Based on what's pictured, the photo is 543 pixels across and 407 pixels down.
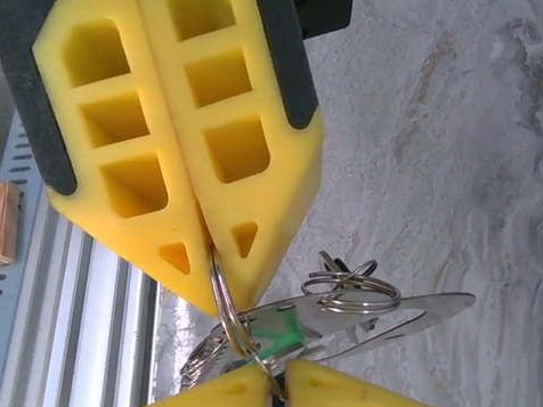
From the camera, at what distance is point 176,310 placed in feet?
0.94

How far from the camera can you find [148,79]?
3.03 inches

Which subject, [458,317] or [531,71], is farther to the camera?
[531,71]

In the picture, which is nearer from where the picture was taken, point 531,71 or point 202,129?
point 202,129

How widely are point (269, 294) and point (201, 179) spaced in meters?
0.21

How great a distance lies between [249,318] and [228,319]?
1.2cm

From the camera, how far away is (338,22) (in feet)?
0.43

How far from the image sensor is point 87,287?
0.30 metres

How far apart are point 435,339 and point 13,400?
0.26 m

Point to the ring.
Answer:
[224,303]

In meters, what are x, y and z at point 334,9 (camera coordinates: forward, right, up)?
(0.127, 0.018, 0.055)

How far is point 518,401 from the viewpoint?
240 mm

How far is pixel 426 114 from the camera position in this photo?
324 mm

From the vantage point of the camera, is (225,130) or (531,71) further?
(531,71)

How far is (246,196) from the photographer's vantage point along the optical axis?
79 millimetres

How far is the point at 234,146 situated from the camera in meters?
0.08

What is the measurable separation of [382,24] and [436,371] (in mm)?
267

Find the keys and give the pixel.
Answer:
(278,338)

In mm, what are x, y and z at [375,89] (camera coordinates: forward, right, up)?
(339, 79, 86)
